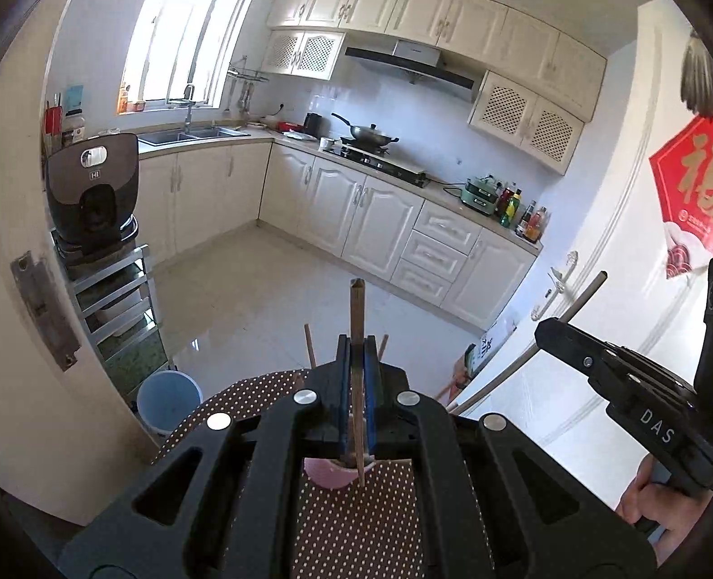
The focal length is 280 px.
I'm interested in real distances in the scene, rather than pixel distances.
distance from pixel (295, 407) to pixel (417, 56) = 202 cm
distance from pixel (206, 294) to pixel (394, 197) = 127 cm
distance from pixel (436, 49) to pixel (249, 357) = 212 cm
